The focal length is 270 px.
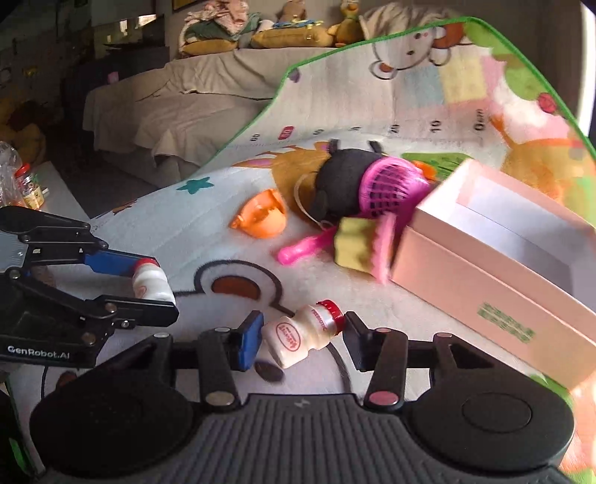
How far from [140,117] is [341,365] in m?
1.498

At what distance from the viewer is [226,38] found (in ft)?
4.179

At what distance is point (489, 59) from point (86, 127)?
7.438 ft

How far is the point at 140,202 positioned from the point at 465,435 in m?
0.355

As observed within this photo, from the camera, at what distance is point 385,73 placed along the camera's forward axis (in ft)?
1.789

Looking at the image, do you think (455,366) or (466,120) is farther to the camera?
(466,120)

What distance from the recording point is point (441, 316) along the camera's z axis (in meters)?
0.189

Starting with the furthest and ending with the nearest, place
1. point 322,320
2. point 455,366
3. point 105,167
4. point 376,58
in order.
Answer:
point 105,167
point 376,58
point 322,320
point 455,366

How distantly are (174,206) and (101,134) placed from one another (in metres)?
1.782

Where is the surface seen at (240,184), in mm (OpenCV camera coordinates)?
(-72, -78, 316)

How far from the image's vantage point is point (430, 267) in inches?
7.17

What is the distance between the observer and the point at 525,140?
1.124 feet

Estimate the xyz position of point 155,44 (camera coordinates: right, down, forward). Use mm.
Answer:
(-1319, -1875, 1740)

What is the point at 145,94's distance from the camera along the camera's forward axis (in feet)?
5.180

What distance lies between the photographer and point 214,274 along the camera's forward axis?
22.0 cm

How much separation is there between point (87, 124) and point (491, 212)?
7.477 feet

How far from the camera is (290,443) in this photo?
4.2cm

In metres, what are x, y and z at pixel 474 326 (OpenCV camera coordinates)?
(0.130, 0.057, 0.174)

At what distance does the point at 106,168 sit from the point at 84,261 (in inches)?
76.35

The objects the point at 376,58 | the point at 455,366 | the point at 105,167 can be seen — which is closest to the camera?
the point at 455,366

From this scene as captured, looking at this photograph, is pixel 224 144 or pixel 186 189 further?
pixel 224 144

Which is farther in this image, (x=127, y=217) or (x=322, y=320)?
(x=127, y=217)

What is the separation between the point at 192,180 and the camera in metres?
0.329
